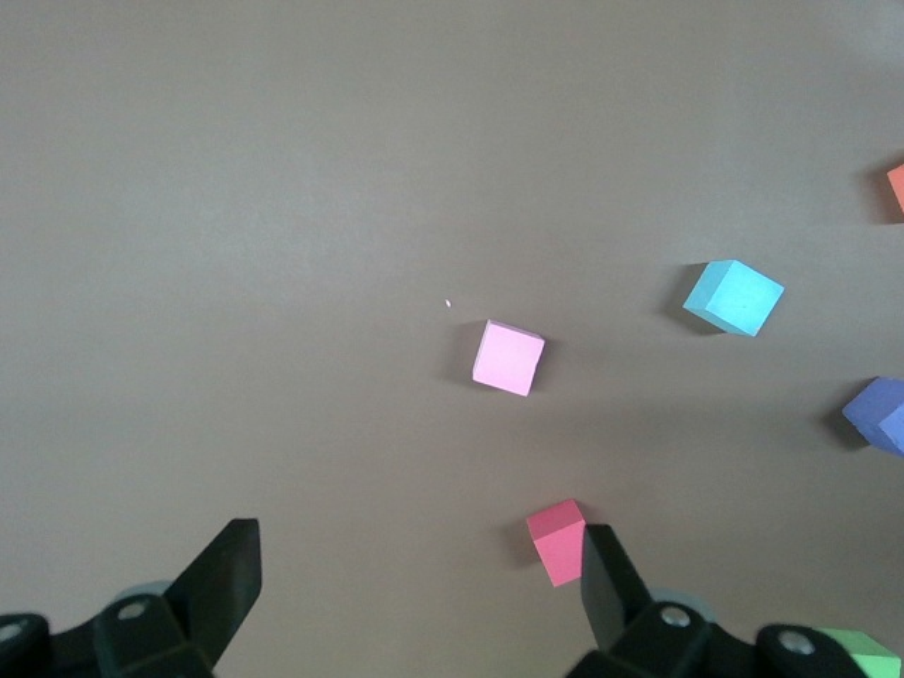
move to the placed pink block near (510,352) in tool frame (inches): 2.6 to the right, 0.7 up and 16.1 forward
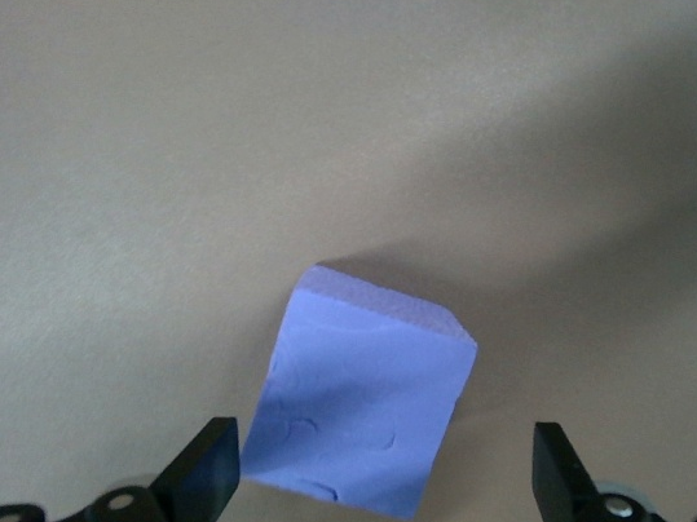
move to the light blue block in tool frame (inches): 0.1 to the left, 1.3 up and 0.5 back
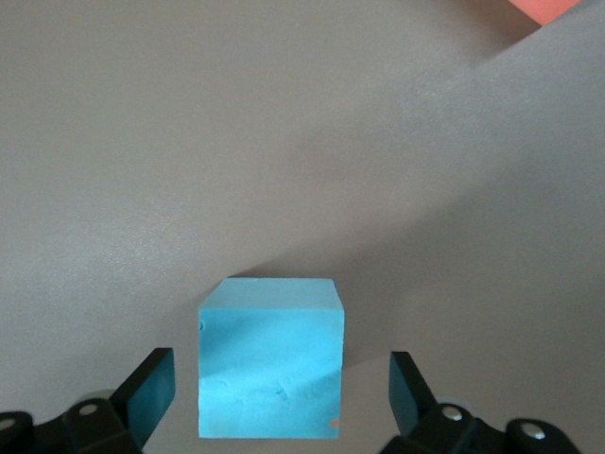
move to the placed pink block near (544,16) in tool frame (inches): 5.3 to the right, 6.8 up and 1.6 forward
